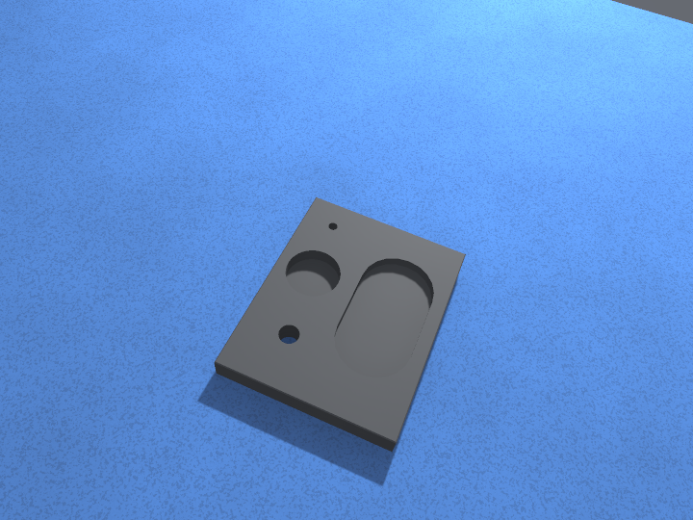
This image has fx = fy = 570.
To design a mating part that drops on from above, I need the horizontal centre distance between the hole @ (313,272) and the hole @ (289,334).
4 cm
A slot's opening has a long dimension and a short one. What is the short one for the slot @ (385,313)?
4 cm
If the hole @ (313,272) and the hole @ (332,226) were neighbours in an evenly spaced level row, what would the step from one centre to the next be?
3 cm
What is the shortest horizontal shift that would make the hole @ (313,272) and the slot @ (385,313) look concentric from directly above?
4 cm
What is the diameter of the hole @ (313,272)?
3 cm
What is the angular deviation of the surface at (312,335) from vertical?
90 degrees
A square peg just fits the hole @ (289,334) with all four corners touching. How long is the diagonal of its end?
1 cm
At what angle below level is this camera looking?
54 degrees
